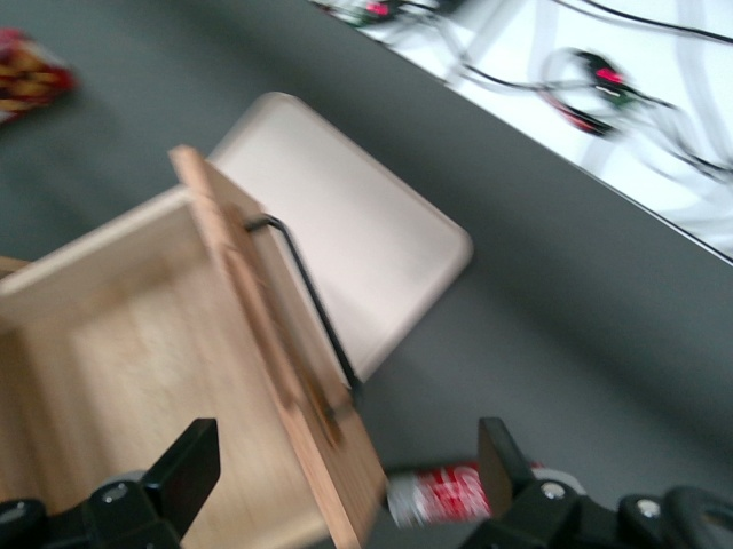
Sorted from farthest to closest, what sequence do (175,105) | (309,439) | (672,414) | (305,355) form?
(175,105) → (672,414) → (305,355) → (309,439)

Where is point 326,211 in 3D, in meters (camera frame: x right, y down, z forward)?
(-0.063, -0.091, 0.627)

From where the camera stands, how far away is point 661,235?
558mm

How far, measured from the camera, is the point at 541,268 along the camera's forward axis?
0.573m

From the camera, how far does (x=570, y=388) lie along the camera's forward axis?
54.6 cm

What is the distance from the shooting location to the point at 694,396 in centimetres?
52.4

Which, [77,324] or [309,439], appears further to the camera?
[77,324]

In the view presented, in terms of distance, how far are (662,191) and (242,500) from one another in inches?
23.63

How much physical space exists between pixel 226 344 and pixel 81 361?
0.438 feet

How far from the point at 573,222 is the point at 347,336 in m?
0.334

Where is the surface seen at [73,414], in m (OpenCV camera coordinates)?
(-0.253, 0.119, 0.371)

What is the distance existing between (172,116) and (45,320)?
417 millimetres

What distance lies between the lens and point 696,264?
1.795ft

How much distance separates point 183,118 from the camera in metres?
0.684

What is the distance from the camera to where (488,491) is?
0.126 meters

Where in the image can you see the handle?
(315, 303)

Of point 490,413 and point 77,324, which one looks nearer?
point 77,324

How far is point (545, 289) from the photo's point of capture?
568mm
